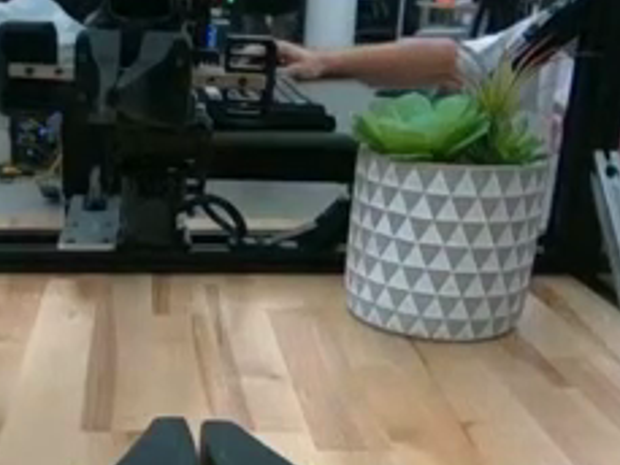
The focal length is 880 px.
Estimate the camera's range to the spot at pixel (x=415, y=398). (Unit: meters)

0.561 m.

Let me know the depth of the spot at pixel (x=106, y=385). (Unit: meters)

0.535 m.

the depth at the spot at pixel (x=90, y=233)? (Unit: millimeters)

760 mm.

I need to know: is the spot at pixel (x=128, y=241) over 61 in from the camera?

Nope.

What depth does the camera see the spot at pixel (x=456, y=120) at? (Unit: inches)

26.0 in.

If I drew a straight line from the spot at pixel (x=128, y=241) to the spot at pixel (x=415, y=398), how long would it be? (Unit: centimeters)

31.3 cm.

